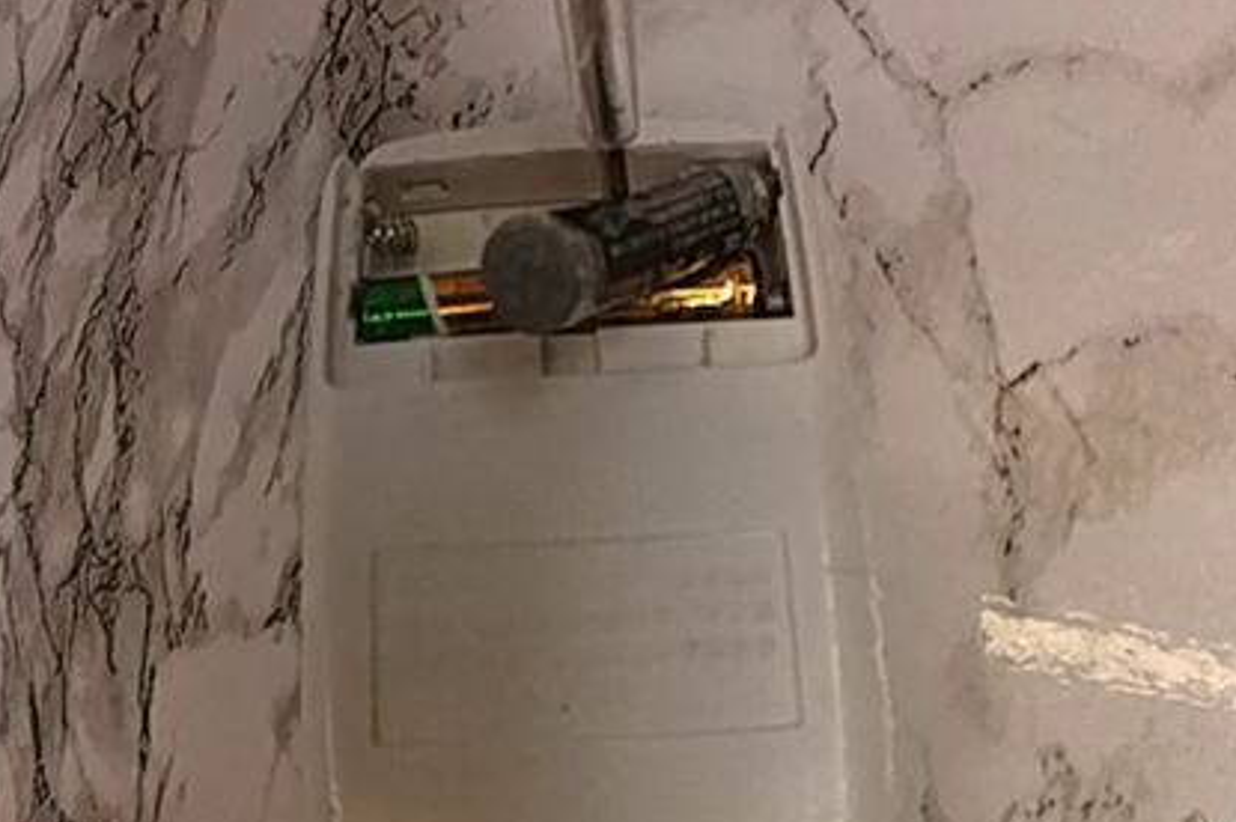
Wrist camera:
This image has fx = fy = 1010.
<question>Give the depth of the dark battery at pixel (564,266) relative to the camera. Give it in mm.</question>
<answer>approx. 94 mm</answer>
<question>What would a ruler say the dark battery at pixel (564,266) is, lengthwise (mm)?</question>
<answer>approx. 31 mm</answer>
